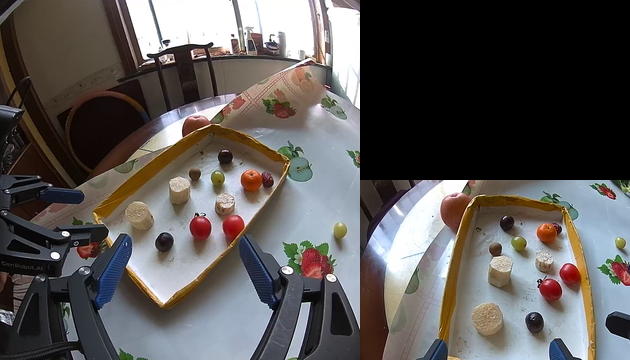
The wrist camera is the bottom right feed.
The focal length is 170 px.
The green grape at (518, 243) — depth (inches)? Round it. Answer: Around 11 inches.
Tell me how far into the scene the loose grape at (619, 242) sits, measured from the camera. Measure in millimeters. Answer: Around 287 millimeters.
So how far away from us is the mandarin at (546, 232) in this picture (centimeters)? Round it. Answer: Around 28 centimeters.
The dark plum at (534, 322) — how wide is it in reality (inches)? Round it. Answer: Around 1 inch.
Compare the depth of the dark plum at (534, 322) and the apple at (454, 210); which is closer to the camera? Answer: The dark plum.
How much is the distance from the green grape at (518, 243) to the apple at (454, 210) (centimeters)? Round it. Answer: Around 14 centimeters.
